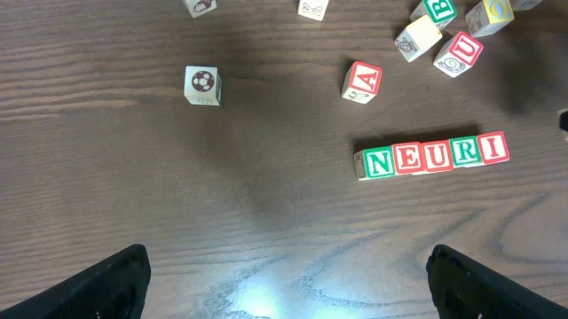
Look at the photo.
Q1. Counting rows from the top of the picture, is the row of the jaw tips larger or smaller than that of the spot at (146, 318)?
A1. The row number is smaller for the jaw tips.

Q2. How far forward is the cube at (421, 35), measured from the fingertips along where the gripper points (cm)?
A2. In the pointing direction, the distance still to close between the jaws and the cube at (421, 35) is 25.5 centimetres.

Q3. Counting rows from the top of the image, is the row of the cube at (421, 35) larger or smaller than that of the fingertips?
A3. The row number is smaller for the cube at (421, 35).

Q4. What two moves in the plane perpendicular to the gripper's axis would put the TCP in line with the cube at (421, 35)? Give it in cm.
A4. The alignment correction needed for the cube at (421, 35) in the gripper's own frame is 14.1 centimetres to the right and 5.8 centimetres up.

